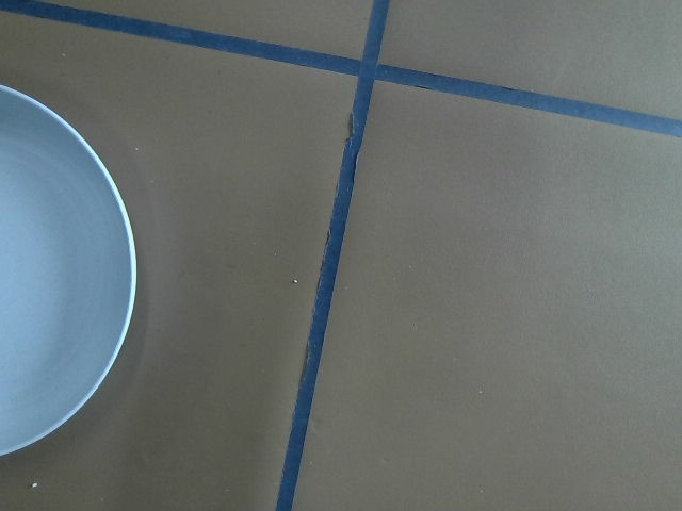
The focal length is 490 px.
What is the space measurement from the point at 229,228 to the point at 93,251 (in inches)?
3.29

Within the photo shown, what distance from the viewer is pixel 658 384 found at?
0.316 meters

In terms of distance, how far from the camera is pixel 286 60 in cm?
31.0

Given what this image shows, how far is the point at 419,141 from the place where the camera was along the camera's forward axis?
31.2 cm

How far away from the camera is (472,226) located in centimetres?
31.3

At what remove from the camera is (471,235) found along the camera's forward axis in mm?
313

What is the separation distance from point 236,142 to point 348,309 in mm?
128

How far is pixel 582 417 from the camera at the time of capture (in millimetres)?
317

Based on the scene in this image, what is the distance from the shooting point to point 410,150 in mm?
312

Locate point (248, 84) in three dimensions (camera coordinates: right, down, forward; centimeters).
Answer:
(-5.9, -10.7, 31.1)

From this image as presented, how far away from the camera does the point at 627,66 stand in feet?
1.018

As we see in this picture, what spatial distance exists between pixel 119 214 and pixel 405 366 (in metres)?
0.197

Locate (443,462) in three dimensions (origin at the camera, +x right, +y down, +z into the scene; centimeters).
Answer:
(6.5, 13.5, 31.7)

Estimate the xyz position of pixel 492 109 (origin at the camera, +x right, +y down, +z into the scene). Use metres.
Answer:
(0.095, -0.092, 0.311)

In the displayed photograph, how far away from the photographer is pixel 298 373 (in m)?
0.316

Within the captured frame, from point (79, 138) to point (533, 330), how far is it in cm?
29.9

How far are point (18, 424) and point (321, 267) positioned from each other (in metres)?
0.205

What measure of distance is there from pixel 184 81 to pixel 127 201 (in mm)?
84
